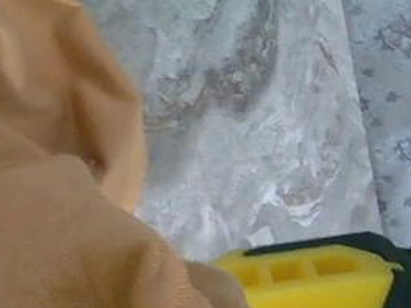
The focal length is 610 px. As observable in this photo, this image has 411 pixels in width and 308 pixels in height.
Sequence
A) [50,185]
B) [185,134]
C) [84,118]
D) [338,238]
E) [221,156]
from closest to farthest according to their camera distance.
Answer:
[50,185] < [338,238] < [84,118] < [185,134] < [221,156]

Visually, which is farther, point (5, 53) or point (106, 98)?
point (106, 98)

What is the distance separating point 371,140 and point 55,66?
47.1 cm

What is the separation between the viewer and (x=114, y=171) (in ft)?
0.761

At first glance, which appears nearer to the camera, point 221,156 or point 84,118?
point 84,118

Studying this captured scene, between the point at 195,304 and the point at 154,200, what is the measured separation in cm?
21.2

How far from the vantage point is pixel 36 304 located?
0.360 ft

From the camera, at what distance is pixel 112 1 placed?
27.2cm

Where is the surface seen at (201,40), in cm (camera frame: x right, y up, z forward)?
(-0.3, 6.2, 33.6)

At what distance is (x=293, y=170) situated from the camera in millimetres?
438

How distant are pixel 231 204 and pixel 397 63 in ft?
1.030

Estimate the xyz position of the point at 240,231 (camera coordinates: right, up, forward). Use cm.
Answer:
(2.0, -4.6, 36.9)

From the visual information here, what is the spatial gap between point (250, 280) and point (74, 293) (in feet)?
0.186

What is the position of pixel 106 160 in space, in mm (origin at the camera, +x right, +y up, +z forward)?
(-38, -3, 233)

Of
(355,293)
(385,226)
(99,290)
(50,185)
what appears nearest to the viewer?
(99,290)

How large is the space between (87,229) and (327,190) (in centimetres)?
40.1

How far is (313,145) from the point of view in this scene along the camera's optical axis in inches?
18.55

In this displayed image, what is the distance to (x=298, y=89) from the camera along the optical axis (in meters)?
0.448

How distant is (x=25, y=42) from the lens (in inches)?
8.58

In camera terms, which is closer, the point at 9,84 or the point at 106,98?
the point at 9,84

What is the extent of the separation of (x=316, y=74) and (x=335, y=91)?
0.133 ft

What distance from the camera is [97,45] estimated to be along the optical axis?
237mm

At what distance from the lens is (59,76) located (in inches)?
9.23
